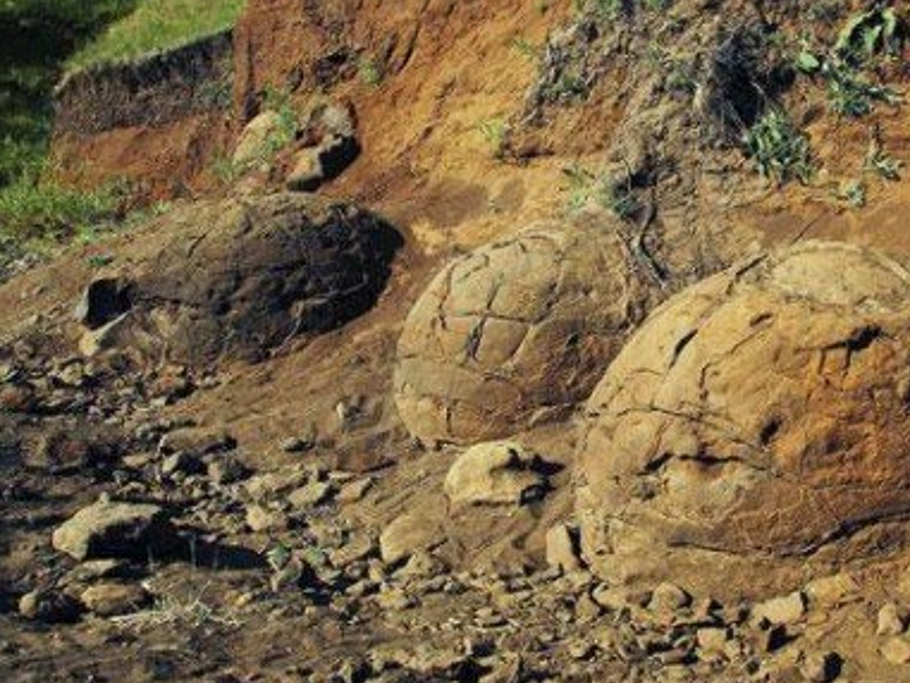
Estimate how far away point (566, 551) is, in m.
4.996
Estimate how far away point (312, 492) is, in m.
6.043
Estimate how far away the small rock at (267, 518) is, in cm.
571.7
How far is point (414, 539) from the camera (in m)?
5.352
